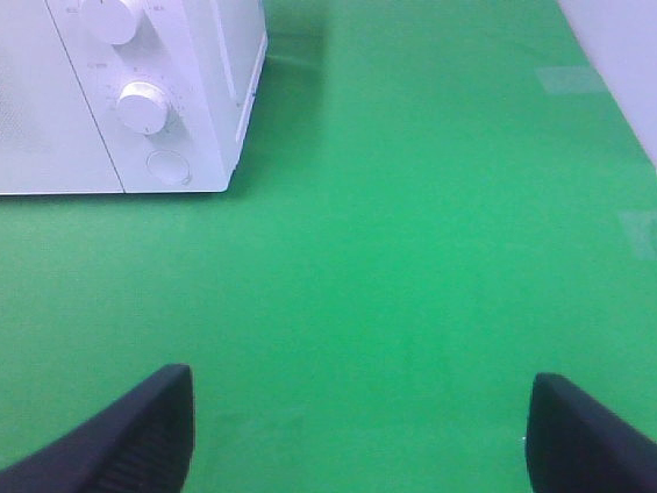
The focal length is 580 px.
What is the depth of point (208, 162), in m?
0.495
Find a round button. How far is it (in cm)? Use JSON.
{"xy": [112, 20], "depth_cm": 38.9}
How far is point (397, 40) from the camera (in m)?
0.717
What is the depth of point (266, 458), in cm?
37.3
